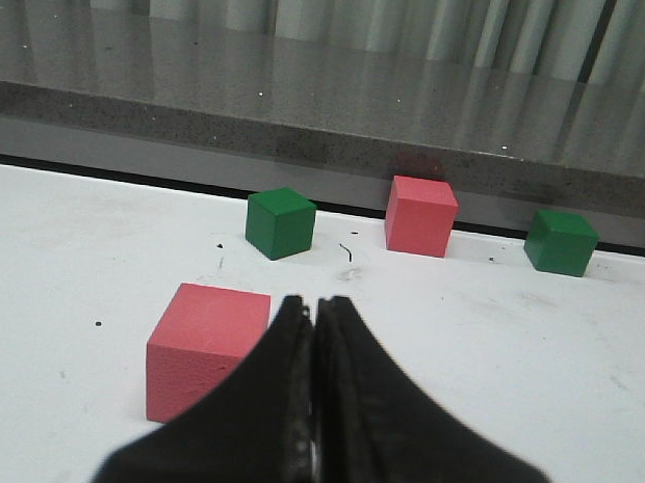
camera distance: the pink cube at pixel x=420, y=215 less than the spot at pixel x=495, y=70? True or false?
True
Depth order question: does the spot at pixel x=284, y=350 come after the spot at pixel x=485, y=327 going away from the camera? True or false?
False
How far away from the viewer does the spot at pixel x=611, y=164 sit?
Approximately 56.9 cm
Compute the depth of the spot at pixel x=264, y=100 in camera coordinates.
Approximately 61.8 cm
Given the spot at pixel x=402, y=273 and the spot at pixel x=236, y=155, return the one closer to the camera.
The spot at pixel x=402, y=273
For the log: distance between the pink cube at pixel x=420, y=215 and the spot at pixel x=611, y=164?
Approximately 24.0 cm
